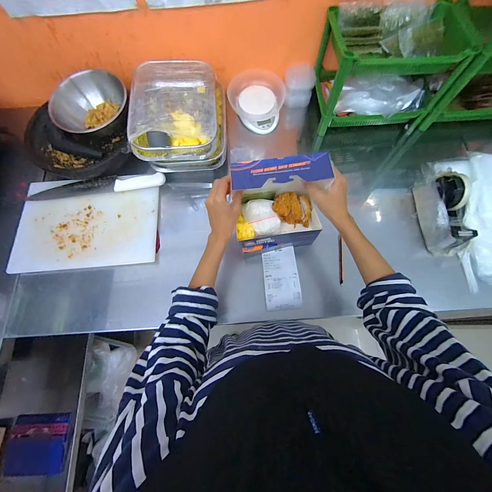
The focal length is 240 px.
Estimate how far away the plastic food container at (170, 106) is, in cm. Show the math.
Opposite edges: (176, 60), (176, 163)
Actual span across the view ≈ 26.8 cm
Apparent span = 163 - 60 = 103 px
Distance = focal length × actual span / apparent span = 240 × 26.8 / 103 = 62.4 cm
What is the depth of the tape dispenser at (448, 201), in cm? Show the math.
Opposite edges: (438, 162), (450, 255)
Actual span across the view ≈ 21.6 cm
Apparent span = √((450 - 438)² + (255 - 162)²) = 94 px
Distance = focal length × actual span / apparent span = 240 × 21.6 / 94 = 55.1 cm
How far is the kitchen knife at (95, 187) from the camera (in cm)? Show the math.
Opposite edges: (28, 195), (165, 180)
Actual span across the view ≈ 35.5 cm
Apparent span = √((165 - 28)² + (195 - 180)²) = 138 px
Distance = focal length × actual span / apparent span = 240 × 35.5 / 138 = 61.7 cm
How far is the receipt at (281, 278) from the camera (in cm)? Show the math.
Opposite edges: (277, 249), (285, 309)
Actual span across the view ≈ 14.0 cm
Apparent span = √((285 - 277)² + (309 - 249)²) = 61 px
Distance = focal length × actual span / apparent span = 240 × 14.0 / 61 = 55.1 cm
